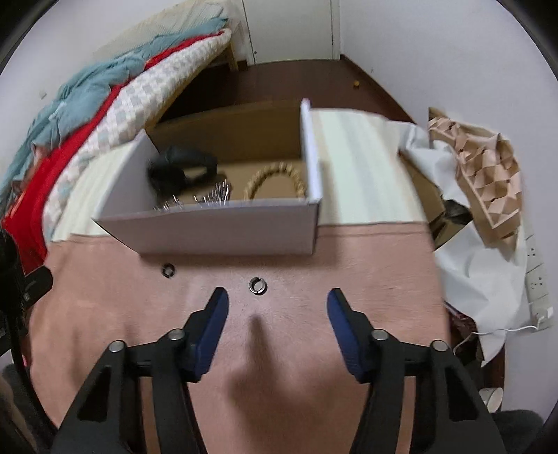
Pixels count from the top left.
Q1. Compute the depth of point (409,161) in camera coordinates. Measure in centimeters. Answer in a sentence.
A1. Point (409,161) is at a depth of 56 cm.

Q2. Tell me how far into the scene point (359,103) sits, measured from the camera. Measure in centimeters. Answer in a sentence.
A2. The distance between the camera and point (359,103) comes out to 105 cm.

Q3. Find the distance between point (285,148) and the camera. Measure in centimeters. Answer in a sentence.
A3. The distance from the camera to point (285,148) is 21 cm.

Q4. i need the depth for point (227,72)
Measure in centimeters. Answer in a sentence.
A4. The depth at point (227,72) is 157 cm.

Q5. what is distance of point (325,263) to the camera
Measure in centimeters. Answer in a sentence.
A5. The distance between the lens and point (325,263) is 17 cm.

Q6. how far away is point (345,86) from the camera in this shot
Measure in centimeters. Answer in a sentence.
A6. Relative to the camera, point (345,86) sits at a depth of 118 cm.

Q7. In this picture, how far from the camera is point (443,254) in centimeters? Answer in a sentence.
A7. The depth at point (443,254) is 46 cm.

